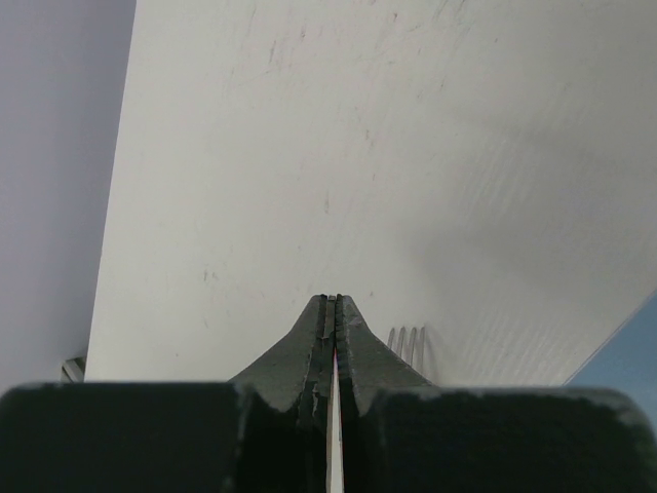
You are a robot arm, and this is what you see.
* **3D dist point (71, 102) to point (20, 158) (cm):** 7.1
* **point (14, 274) ↔ point (184, 342) distance (cm):** 23.9
* **closer: point (20, 158) or point (274, 348):** point (274, 348)
